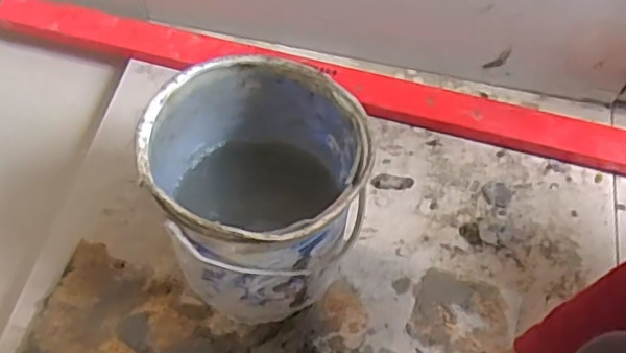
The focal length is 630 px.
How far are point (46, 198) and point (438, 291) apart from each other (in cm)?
43.1

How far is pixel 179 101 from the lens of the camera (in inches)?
20.48

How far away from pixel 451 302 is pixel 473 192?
139 mm

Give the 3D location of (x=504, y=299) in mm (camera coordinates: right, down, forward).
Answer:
(192, 123, 634)

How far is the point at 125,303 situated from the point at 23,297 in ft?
0.350

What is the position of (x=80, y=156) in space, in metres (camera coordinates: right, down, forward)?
(-0.262, -0.023, 0.713)

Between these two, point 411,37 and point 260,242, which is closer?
point 260,242

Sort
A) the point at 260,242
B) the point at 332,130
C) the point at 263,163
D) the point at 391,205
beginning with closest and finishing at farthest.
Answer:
1. the point at 260,242
2. the point at 332,130
3. the point at 263,163
4. the point at 391,205

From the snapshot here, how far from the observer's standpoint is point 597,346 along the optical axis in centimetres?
32.4

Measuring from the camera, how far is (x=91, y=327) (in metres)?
0.601

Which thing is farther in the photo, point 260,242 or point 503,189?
point 503,189

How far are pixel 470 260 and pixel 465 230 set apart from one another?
0.035 metres

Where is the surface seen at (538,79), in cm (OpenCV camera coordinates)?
(27.4, -11.7, 76.6)

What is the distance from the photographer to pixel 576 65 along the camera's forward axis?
739mm

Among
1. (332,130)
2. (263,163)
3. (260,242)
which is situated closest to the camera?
(260,242)

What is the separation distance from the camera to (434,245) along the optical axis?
26.53 inches

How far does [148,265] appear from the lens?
0.637 meters

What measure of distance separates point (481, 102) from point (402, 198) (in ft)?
0.504

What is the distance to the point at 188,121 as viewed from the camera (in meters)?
0.553

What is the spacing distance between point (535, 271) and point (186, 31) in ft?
1.608

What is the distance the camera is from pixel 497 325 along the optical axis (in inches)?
24.38

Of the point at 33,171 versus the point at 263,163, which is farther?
the point at 33,171

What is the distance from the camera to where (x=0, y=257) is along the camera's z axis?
662mm
